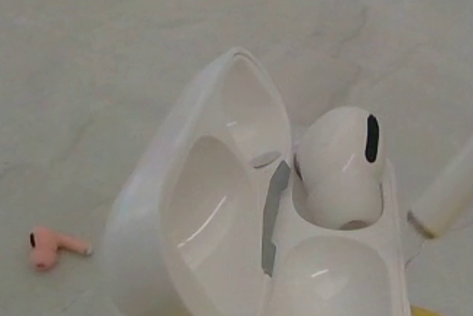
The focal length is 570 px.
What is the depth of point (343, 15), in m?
0.532
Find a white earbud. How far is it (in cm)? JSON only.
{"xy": [340, 154], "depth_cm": 9.1}
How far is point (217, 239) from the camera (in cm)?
7.1
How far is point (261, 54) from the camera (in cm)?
46.7
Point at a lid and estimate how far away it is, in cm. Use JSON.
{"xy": [185, 281], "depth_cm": 5.7}
